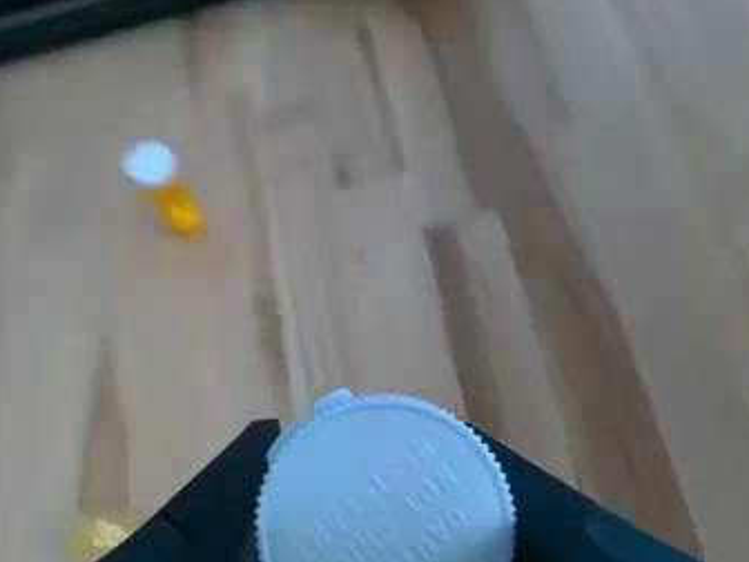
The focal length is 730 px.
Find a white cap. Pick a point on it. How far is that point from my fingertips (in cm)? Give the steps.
Where the fingertips would meet: at (362, 448), depth ≈ 10.9 cm
White cap: at (384, 525), depth ≈ 7.1 cm
Forward = object depth − fingertip depth = 7.1 − 10.9 = -3.8 cm
Right of the fingertips ≈ -0.2 cm
Down from the fingertips ≈ 0.1 cm
Total distance = √(forward² + right² + down²) = √((-3.8)² + (-0.2)² + 0.1²) = 3.8 cm
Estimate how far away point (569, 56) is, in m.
0.450
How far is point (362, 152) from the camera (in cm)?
45.2
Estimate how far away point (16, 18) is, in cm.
56.4
